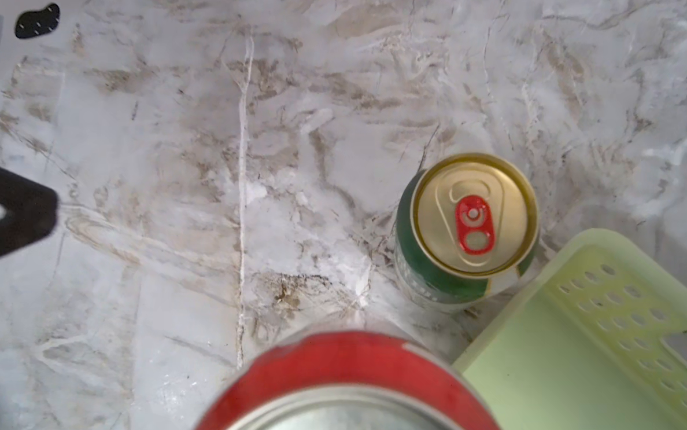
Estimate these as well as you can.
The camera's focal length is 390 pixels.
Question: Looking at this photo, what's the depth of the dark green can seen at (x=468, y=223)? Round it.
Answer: ~0.17 m

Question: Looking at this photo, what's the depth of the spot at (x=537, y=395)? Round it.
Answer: ~0.24 m

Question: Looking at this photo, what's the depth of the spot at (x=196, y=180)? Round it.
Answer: ~0.32 m

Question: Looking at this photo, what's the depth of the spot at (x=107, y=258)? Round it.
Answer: ~0.31 m

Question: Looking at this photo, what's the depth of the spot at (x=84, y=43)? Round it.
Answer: ~0.37 m

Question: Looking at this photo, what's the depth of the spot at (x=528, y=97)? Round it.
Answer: ~0.31 m

